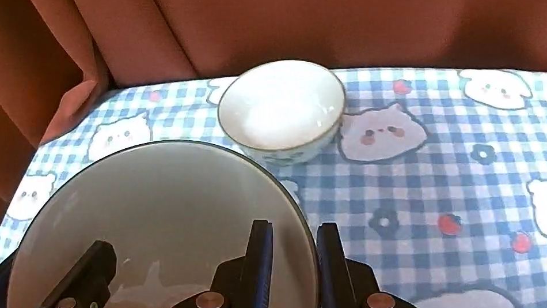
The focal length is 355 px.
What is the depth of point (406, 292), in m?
0.27
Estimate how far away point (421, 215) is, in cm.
31.8
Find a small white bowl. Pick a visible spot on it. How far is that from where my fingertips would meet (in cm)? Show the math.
Where the fingertips would meet: pixel (294, 241), depth: about 12.9 cm
Small white bowl: pixel (280, 109), depth: about 38.5 cm
Forward = object depth - fingertip depth = 38.5 - 12.9 = 25.6 cm
Right of the fingertips: about -1.4 cm
Down from the fingertips: about -7.4 cm
Straight-line distance = sqrt(forward^2 + right^2 + down^2) = sqrt(25.6^2 + (-1.4)^2 + (-7.4)^2) = 26.7 cm
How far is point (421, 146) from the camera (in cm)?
37.0
